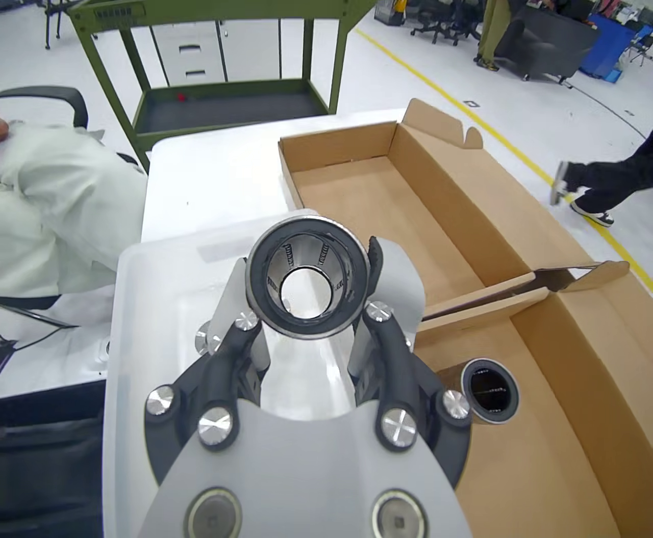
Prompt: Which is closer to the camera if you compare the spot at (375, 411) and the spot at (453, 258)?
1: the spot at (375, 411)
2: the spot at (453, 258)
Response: 1

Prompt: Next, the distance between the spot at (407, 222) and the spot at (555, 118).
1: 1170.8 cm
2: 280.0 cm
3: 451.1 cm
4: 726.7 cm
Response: 2

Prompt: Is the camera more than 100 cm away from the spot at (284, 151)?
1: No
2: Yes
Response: 1

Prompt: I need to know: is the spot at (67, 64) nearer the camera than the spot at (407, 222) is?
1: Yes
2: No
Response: 2

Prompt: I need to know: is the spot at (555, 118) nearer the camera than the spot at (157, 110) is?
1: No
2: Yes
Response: 1

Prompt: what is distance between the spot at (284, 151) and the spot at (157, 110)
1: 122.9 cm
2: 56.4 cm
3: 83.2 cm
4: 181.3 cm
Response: 3

